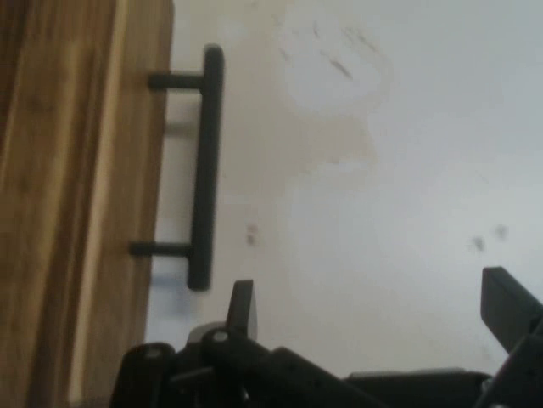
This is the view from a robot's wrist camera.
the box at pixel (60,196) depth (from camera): 0.284 metres.
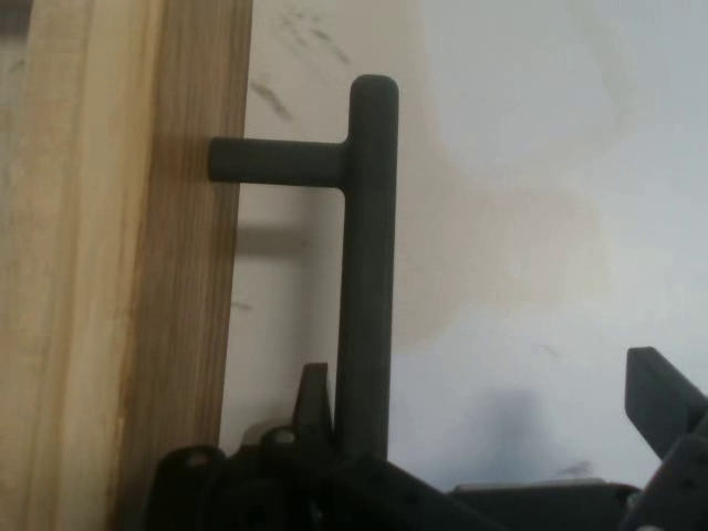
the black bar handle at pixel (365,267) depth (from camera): 0.162 metres.
